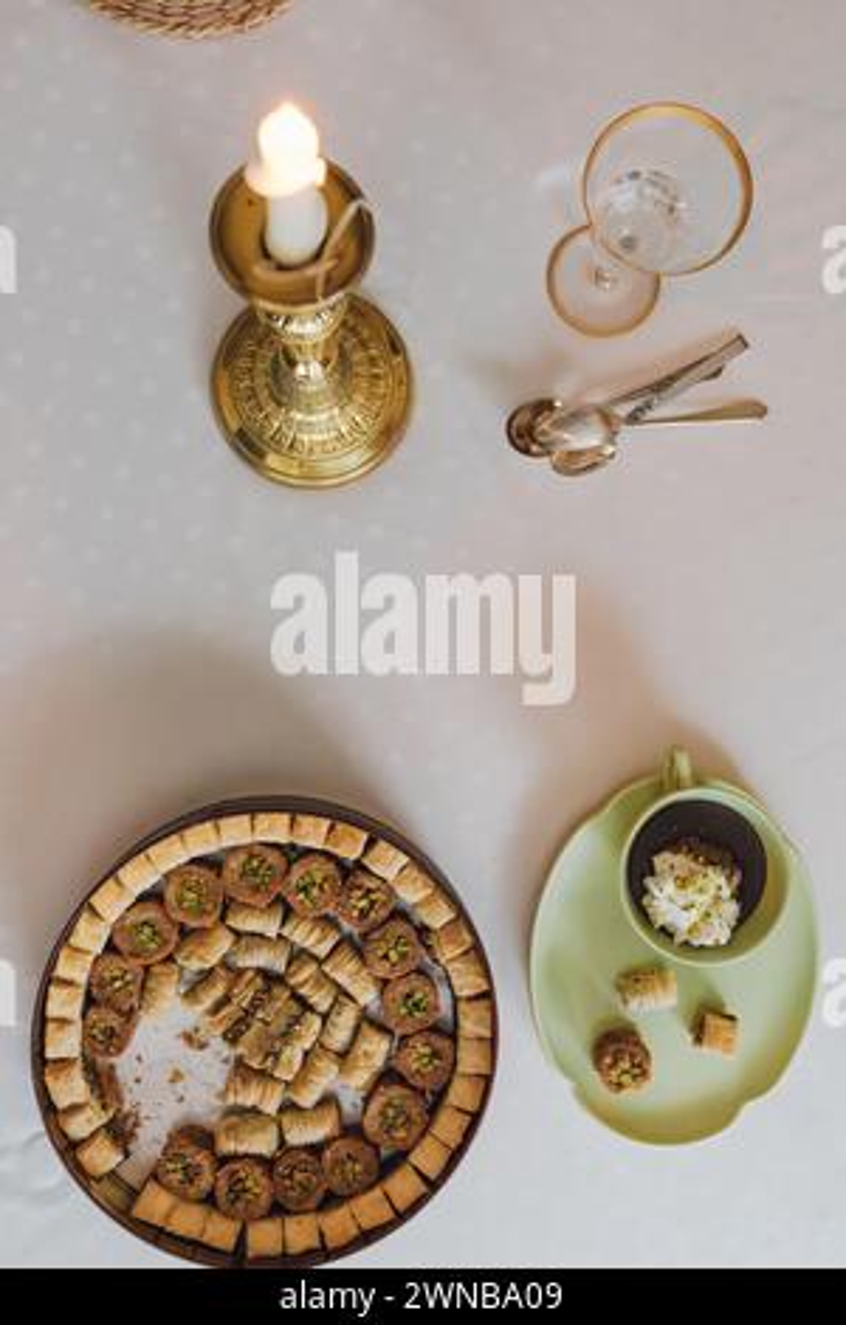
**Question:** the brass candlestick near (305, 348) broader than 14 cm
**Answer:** No

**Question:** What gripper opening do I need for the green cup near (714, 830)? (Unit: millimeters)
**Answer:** It's about 88 mm across.

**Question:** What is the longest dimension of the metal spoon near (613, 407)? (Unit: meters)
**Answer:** around 0.135 m

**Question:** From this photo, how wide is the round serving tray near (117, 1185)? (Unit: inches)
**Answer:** 9.9 in or so.

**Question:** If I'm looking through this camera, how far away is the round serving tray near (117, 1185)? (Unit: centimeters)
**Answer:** Approximately 107.1 cm.

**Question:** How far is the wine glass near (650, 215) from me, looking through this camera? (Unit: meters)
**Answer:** About 1.054 m from the camera.

